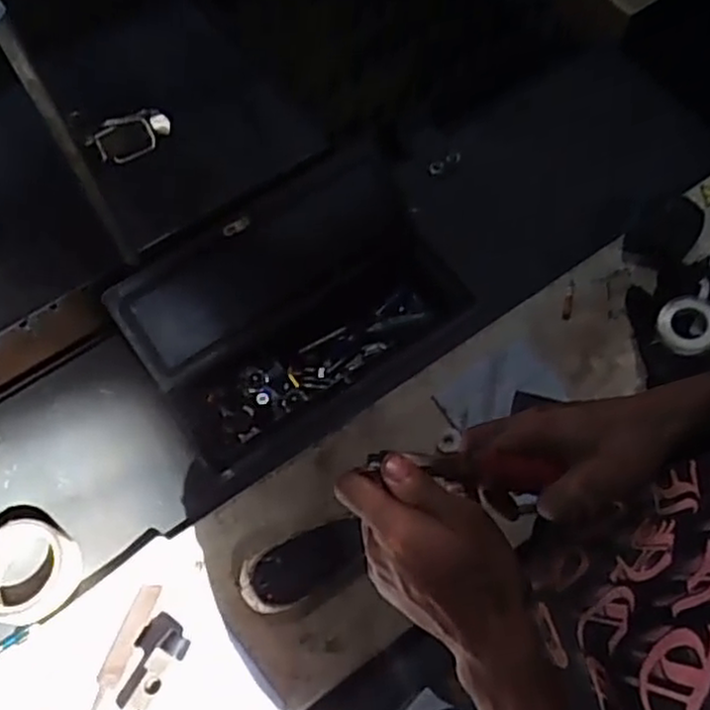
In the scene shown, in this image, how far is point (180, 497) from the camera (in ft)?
2.549

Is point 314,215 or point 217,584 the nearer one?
point 217,584

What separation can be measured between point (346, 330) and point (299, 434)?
17.9cm

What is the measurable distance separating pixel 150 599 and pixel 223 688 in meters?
0.112

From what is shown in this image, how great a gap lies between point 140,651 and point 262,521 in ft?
0.543

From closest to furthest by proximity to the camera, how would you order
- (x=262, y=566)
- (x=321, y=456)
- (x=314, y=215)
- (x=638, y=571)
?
(x=638, y=571)
(x=262, y=566)
(x=321, y=456)
(x=314, y=215)

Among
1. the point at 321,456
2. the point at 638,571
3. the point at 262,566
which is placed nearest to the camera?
the point at 638,571

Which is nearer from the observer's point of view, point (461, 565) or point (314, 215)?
point (461, 565)

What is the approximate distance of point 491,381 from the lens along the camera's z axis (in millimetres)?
789

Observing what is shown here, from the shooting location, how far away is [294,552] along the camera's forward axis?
693mm

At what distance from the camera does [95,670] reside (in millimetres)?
677

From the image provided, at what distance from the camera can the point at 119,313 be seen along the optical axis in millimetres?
795

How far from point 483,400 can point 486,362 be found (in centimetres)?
4.1

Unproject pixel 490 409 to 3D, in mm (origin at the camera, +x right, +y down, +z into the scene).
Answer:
(144, 58, 783)

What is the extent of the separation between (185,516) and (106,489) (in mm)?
95

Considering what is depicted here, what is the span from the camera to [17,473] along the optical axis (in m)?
0.788

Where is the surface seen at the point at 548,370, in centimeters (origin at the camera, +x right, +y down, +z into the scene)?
(20.7, 1.7, 79.6)

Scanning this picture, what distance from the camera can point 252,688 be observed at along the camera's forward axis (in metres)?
0.665

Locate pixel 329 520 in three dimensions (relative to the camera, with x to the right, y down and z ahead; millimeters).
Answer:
(-25, 164, 725)

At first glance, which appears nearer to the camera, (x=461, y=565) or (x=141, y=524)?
(x=461, y=565)

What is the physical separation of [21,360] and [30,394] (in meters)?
0.070

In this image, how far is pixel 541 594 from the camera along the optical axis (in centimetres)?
50.9

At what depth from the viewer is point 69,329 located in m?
0.893
